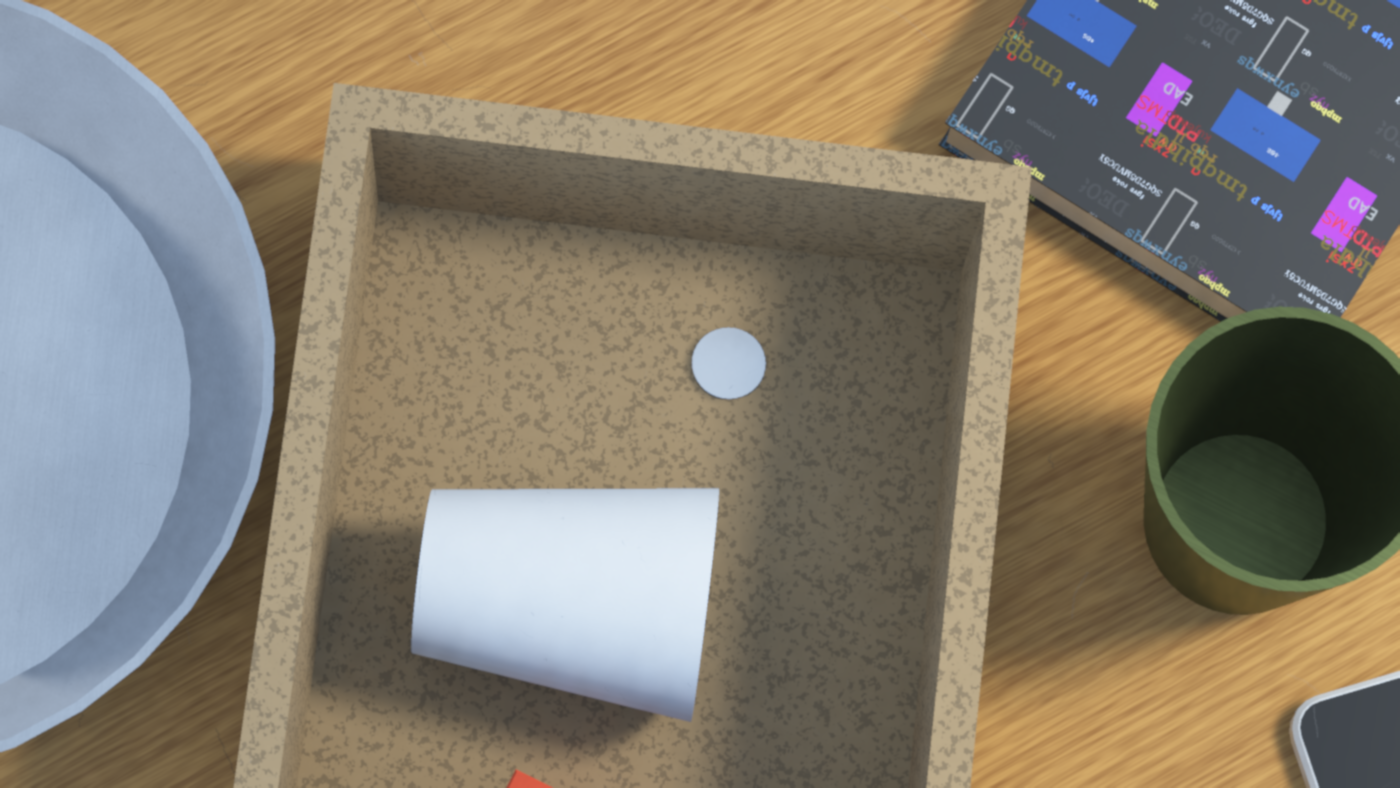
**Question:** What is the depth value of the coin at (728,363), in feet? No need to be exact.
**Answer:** 4 ft

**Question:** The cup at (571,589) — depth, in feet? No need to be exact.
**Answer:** 4 ft

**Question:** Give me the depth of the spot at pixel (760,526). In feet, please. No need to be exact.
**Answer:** 4 ft

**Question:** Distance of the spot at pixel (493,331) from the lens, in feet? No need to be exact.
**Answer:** 4 ft

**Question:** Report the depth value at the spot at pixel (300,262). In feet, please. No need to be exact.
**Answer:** 4 ft

